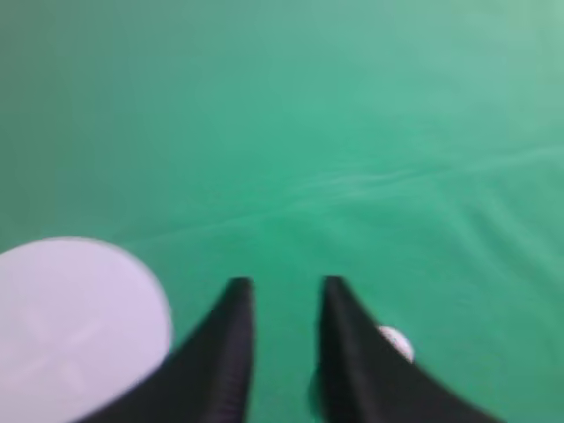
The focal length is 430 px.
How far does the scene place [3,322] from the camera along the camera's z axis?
23.2cm

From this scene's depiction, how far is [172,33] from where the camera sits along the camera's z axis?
0.857 ft

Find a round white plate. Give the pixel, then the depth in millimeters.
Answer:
(75,326), 243 millimeters

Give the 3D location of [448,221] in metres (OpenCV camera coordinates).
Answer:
(0.112, 0.017, 0.295)

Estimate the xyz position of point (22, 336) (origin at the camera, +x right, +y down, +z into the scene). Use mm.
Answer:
(-140, 75, 235)

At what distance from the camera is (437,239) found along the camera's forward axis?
0.294m

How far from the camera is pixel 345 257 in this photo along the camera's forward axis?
282 mm

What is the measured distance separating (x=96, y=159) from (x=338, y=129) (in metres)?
0.149

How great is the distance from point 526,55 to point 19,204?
34.0 centimetres

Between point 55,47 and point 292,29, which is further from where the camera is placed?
point 292,29

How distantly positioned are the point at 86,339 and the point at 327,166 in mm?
174

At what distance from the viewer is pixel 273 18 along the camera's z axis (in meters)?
0.273

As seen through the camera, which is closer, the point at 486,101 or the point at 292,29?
the point at 292,29

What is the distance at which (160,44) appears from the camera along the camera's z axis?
0.853ft

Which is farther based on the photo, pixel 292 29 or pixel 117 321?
pixel 292 29

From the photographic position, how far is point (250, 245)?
10.62 inches

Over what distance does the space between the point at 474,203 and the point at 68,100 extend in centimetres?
26.5

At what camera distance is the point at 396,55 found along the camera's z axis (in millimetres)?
288
